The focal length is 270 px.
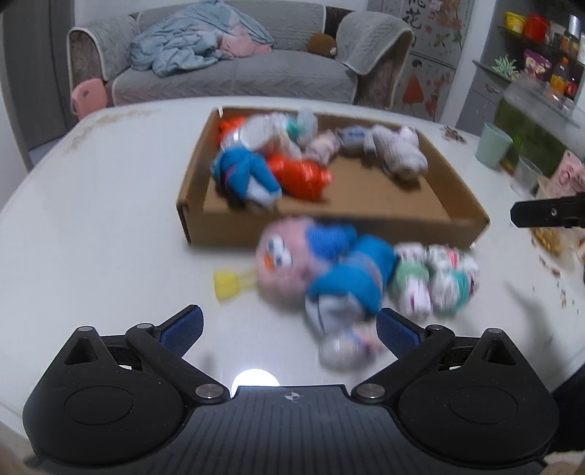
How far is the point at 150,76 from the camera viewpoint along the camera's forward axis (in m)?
0.92

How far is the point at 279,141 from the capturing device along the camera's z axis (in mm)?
291

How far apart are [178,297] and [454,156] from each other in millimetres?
540

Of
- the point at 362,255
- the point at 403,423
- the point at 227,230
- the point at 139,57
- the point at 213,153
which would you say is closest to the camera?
the point at 403,423

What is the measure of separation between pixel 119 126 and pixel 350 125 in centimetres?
42.1

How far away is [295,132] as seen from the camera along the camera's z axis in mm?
344

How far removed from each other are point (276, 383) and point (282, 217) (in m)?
0.13

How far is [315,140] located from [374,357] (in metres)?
0.28

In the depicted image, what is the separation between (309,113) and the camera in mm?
343

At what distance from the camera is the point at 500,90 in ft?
2.96

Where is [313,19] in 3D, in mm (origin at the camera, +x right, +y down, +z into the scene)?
(135, -1365, 1194)

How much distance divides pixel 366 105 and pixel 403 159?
1086mm

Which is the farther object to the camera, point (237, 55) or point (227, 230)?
point (237, 55)

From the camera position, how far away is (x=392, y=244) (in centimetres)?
25.0

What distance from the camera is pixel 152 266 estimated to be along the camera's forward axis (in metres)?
0.22

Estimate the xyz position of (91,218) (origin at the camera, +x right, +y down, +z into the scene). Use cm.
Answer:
(-23.0, -3.5, 25.3)

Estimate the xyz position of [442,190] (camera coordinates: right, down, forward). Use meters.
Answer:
(0.206, -0.080, 0.324)

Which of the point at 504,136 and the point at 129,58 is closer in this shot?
the point at 504,136

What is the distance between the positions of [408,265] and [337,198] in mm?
120

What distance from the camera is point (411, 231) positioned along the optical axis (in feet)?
0.79

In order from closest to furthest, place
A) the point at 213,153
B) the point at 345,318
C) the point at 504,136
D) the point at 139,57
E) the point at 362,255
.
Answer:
the point at 345,318 < the point at 362,255 < the point at 213,153 < the point at 504,136 < the point at 139,57

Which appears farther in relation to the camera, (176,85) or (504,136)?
(176,85)

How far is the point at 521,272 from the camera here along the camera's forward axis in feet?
0.88
